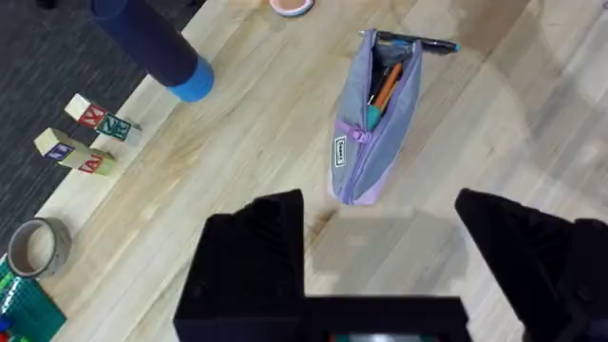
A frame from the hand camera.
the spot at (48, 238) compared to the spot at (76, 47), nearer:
spot at (48, 238)
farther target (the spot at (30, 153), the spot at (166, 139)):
spot at (30, 153)
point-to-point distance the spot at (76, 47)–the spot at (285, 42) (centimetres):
167.6
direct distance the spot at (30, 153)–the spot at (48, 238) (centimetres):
143.8
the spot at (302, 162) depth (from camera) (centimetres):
51.3
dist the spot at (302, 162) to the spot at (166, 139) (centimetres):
23.3
